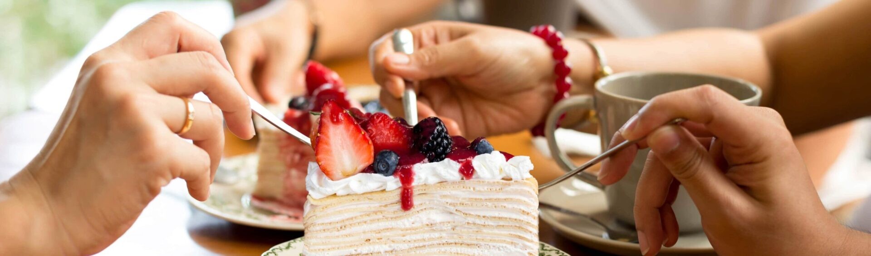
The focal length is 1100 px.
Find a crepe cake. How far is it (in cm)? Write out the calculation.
Location: (289, 150)
Edges: (266, 209), (326, 68)
Apparent span = sqrt((326 - 266)^2 + (209 - 68)^2) = 153 px
True span ≈ 9.8 cm
Distance from the camera = focal length * true span / apparent span = 1100 * 9.8 / 153 = 70.5 cm
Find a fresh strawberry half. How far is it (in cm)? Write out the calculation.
Location: (340, 144)
Edges: (327, 100), (350, 175)
Apparent span = sqrt((350 - 327)^2 + (175 - 100)^2) = 78 px
True span ≈ 3.7 cm
Distance from the camera = focal length * true span / apparent span = 1100 * 3.7 / 78 = 52.2 cm
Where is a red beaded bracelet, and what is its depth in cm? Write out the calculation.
Location: (557, 68)
Edges: (551, 25), (556, 126)
Apparent span = sqrt((556 - 551)^2 + (126 - 25)^2) = 101 px
True span ≈ 6.9 cm
Distance from the camera = focal length * true span / apparent span = 1100 * 6.9 / 101 = 75.1 cm
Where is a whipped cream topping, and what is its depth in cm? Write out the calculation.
Location: (421, 175)
Edges: (305, 185), (530, 164)
Apparent span = sqrt((530 - 305)^2 + (185 - 164)^2) = 226 px
True span ≈ 10.8 cm
Distance from the camera = focal length * true span / apparent span = 1100 * 10.8 / 226 = 52.6 cm
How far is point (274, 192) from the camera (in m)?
0.691
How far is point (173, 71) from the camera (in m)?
0.491
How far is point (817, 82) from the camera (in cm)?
79.8
